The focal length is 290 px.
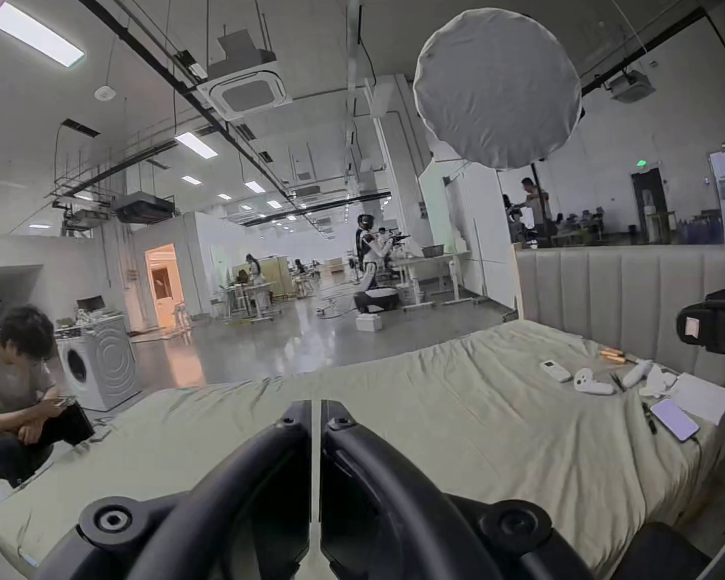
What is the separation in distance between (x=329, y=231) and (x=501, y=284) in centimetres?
504.0

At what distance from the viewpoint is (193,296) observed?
20.881 feet

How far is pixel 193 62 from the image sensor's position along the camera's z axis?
350.8 cm

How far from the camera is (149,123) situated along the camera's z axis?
444.9cm

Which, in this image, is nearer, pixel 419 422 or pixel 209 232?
pixel 419 422

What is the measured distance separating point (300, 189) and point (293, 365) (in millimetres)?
5930

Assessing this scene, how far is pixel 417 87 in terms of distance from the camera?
1.16m

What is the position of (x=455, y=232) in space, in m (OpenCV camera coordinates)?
(1.381, -0.816, 4.059)

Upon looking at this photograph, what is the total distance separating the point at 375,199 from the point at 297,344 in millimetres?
4899

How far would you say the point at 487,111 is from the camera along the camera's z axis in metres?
1.15

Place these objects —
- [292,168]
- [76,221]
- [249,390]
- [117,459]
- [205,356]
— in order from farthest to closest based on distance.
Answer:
[292,168]
[76,221]
[205,356]
[249,390]
[117,459]

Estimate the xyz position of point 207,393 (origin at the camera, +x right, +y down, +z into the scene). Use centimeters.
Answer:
(-68.6, 48.3, 111.9)

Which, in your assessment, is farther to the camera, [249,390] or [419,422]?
[249,390]

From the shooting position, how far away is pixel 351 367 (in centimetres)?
125.4

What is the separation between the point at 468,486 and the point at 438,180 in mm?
4313

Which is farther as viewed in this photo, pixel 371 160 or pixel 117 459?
pixel 371 160

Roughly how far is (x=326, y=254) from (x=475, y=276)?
4346mm

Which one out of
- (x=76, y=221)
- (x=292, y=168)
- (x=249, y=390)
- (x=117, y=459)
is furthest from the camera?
(x=292, y=168)

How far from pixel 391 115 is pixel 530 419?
6824 millimetres

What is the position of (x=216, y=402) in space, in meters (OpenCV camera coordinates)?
(-0.582, 0.473, 1.022)

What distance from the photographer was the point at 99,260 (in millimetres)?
5359

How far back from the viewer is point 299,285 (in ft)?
23.11

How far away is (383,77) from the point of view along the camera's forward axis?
17.990 ft
